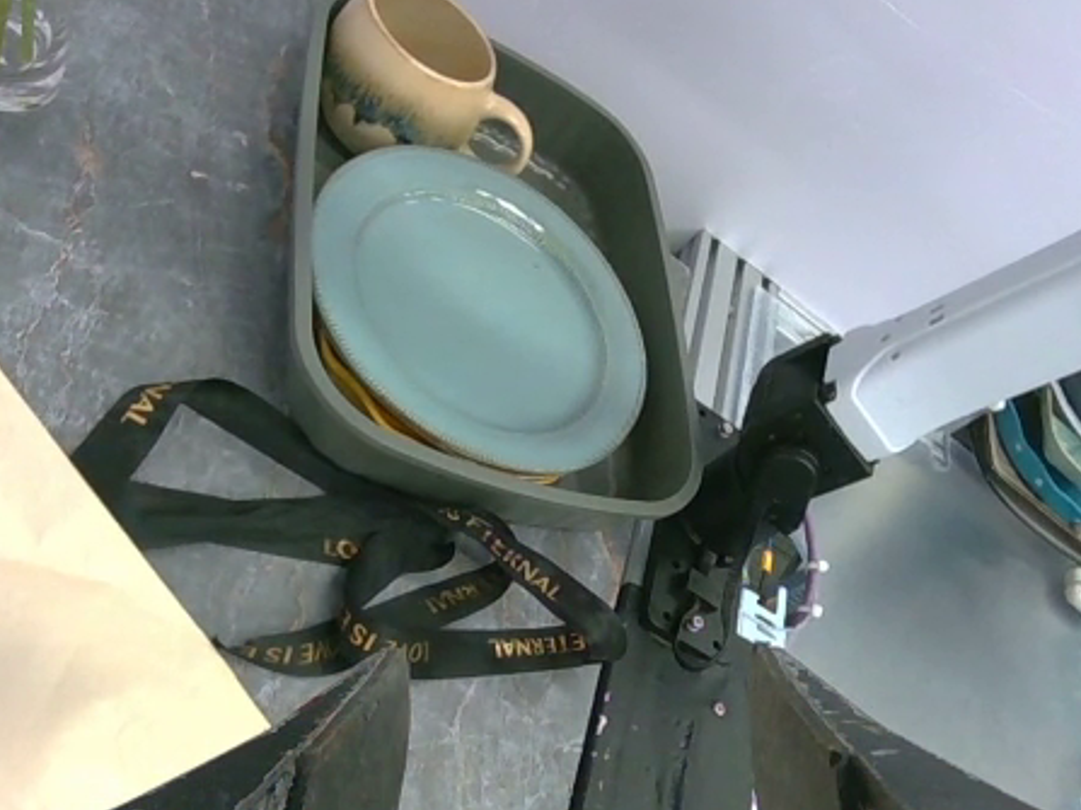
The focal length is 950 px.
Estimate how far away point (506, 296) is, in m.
0.581
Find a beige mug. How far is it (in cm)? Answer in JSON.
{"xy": [409, 71], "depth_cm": 53.8}
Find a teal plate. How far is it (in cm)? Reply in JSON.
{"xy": [467, 301], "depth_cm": 56.2}
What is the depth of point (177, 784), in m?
0.092
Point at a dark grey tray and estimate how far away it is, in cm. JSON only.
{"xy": [586, 168], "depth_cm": 70.8}
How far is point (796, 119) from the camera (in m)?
0.736
